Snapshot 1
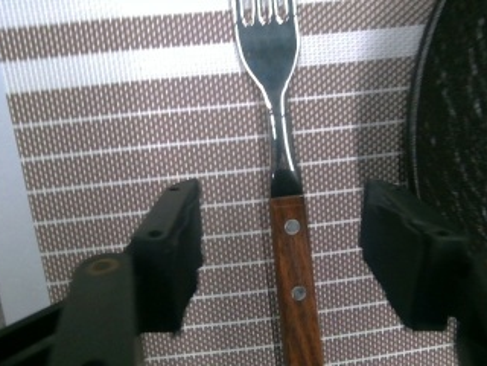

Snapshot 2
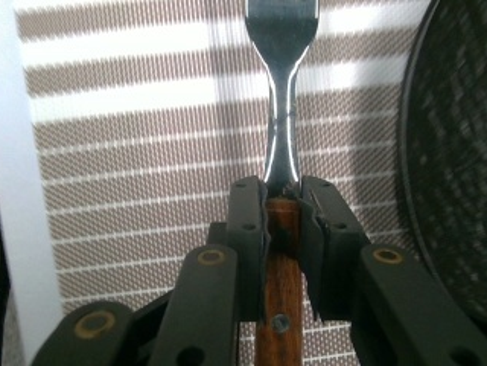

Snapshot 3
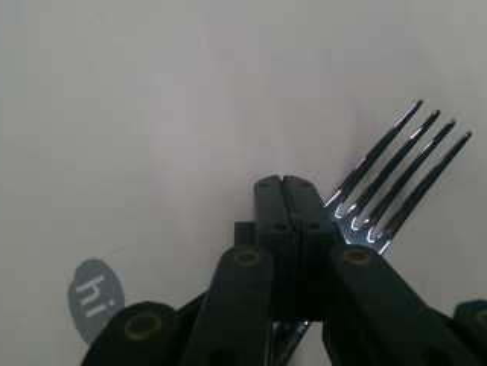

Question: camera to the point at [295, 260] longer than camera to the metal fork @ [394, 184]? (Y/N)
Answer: N.

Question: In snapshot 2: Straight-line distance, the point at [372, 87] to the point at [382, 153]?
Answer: Approximately 0.028 meters.

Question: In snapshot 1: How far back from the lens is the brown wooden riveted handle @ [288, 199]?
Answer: About 0.130 meters.

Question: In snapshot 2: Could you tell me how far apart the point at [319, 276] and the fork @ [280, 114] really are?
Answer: Roughly 0.045 meters in a straight line.

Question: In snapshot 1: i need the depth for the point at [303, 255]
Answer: I'd say 0.131 meters.

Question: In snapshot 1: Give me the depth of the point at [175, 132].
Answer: About 0.130 meters from the camera.

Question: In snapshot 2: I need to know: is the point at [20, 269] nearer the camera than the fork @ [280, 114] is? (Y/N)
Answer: N.

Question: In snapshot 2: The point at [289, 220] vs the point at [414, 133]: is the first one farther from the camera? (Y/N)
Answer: N.

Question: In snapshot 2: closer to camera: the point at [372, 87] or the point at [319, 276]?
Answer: Pretty sure it's the point at [319, 276].

